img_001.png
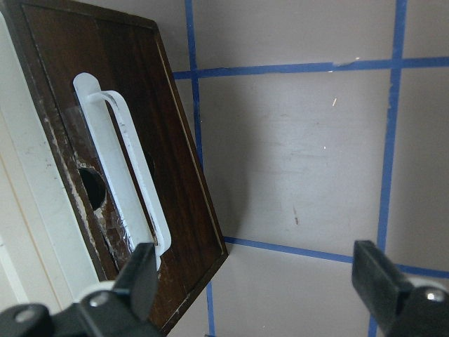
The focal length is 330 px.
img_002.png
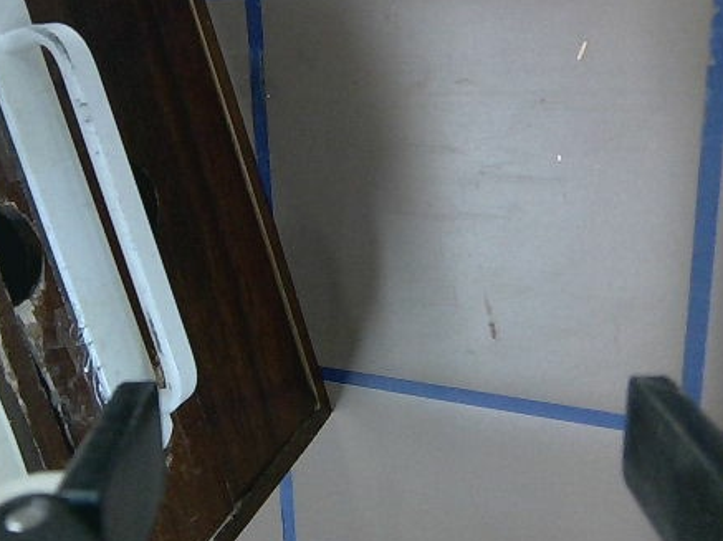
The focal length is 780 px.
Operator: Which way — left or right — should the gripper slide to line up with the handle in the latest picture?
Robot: left
